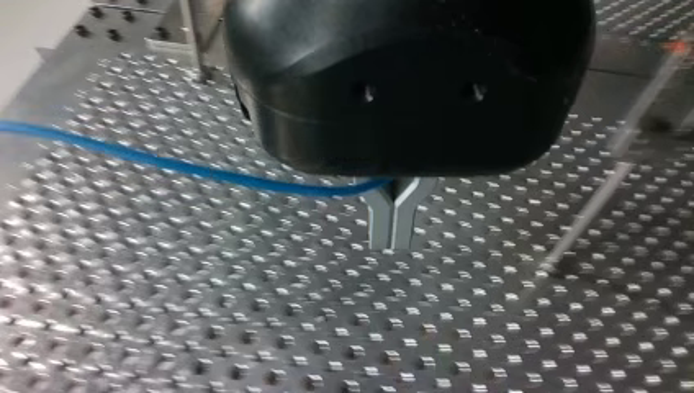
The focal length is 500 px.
Is the separation between pixel 403,315 and the camera under 660 millimeters? True or false? true
Which has the larger distance to the camera, pixel 103,66 or pixel 229,295? pixel 103,66
More than 1000 millimeters between the camera and pixel 38,81? True or false? false
What depth does the camera see pixel 210,149 at? Roughly is fine. 367 millimeters
Range to pixel 288,277? Roughly is fine. 305 millimeters
Pixel 501,254 — depth? Roughly is fine. 327 millimeters
Measure the straight-line distance from pixel 288,277 to pixel 103,66. Roughly is fine. 258 millimeters
